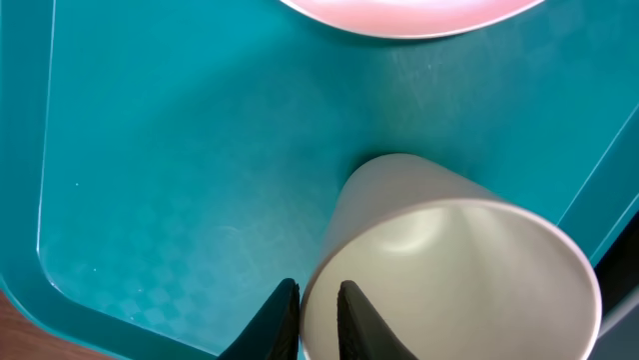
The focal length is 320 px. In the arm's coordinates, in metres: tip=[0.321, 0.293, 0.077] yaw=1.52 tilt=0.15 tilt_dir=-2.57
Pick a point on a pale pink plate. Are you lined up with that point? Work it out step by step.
Pale pink plate: at (400, 19)
Going straight down, the gripper lands at: (330, 198)
Error right in the image ~ 0.027 m
Error up in the image ~ 0.083 m
Image right, in the arm's axes = (cos(yaw), sin(yaw)) = (cos(1.52), sin(1.52)) = (0.051, 0.999)
Image up, in the arm's axes = (-sin(yaw), cos(yaw)) = (-0.999, 0.051)
Move = error right * image right + error up * image up = 0.027 * (0.051, 0.999) + 0.083 * (-0.999, 0.051) = (-0.082, 0.031) m
New position = tip + move = (0.321, 0.293) + (-0.082, 0.031) = (0.239, 0.324) m
Length of the move = sqrt((-0.082)**2 + 0.031**2) = 0.088 m
Lined up (within 0.02 m)? 0.088 >= 0.02, so no
